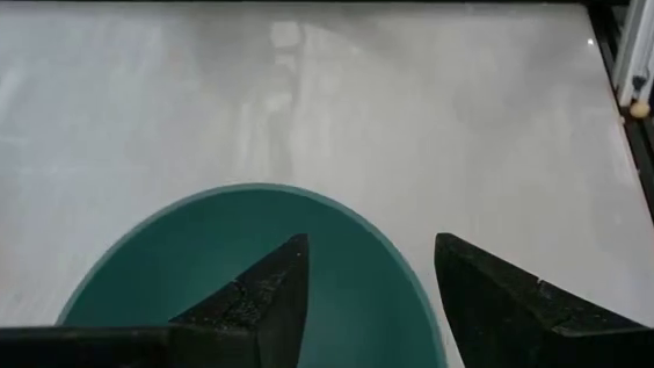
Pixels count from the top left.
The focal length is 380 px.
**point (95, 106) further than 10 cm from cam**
yes

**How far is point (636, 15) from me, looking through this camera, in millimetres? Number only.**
246

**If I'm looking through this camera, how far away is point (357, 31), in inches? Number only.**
13.1

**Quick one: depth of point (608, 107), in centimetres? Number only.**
27.8

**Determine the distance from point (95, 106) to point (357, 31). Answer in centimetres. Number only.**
22.7

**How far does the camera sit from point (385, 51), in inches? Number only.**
12.6

